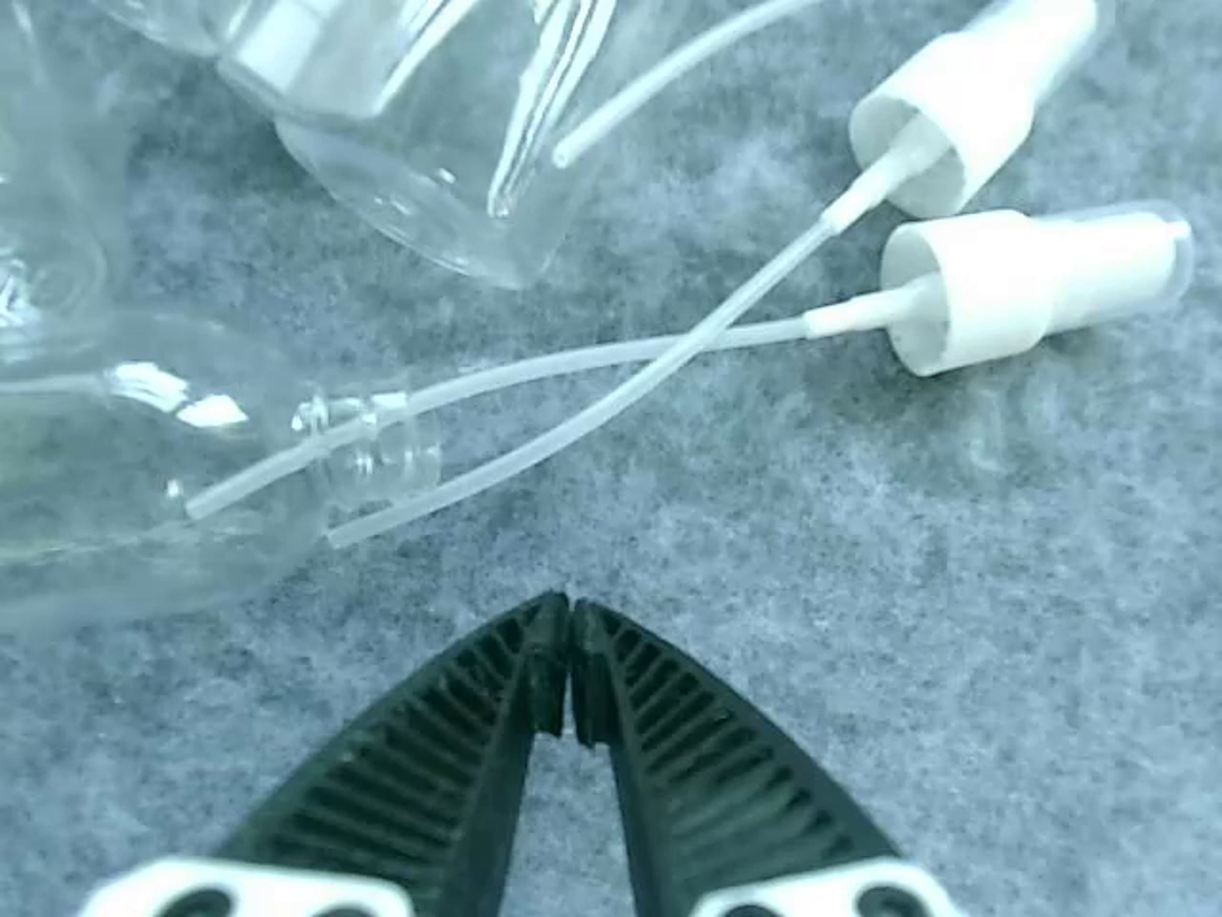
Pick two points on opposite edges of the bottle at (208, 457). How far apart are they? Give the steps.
Actual size: about 4.6 cm
Endpoints: (192, 319), (226, 598)
Apparent size = sqrt((226 - 192)^2 + (598 - 319)^2) = 281 px
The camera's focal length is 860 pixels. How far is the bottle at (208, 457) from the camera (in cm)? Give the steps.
Depth = focal length * actual size / apparent size = 860 * 4.6 / 281 = 14.1 cm
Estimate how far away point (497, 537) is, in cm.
13.8
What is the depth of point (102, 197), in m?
0.146
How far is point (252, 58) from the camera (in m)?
0.138
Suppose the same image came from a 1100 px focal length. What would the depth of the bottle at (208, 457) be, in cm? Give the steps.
Depth = focal length * actual size / apparent size = 1100 * 4.6 / 281 = 18.0 cm
